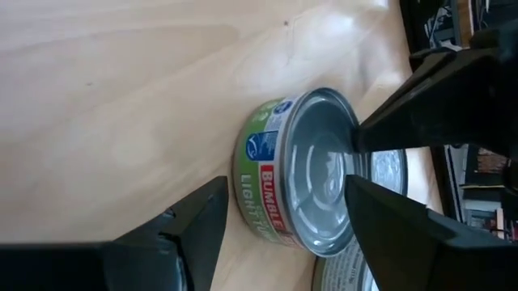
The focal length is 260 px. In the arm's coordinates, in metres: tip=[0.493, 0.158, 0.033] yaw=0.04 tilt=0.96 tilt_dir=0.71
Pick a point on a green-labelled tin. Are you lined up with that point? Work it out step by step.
Green-labelled tin: at (278, 182)
Spot straight below the gripper: (278, 188)
Error right in the picture: about -0.001 m
Error up in the picture: about 0.003 m
Picture right, in the arm's axes = (cos(yaw), sin(yaw)) = (cos(0.04), sin(0.04)) = (0.999, 0.040)
Picture up, in the arm's axes = (-sin(yaw), cos(yaw)) = (-0.040, 0.999)
Move = error right * picture right + error up * picture up = -0.001 * (0.999, 0.040) + 0.003 * (-0.040, 0.999) = (-0.001, 0.003) m
Target = tip + move = (0.493, 0.158) + (-0.001, 0.003) = (0.492, 0.161) m
Length of the move = sqrt((-0.001)^2 + 0.003^2) = 0.003 m
Lined up (within 0.02 m)? 0.003 < 0.02, so yes
